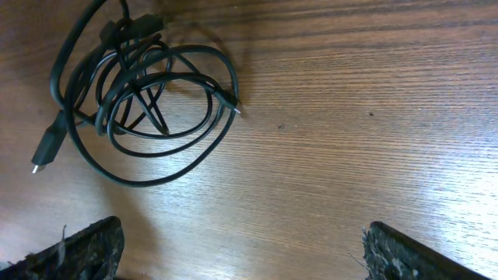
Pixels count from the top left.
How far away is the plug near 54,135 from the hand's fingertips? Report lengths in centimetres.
About 12.6 cm
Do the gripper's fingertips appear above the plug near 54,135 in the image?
No
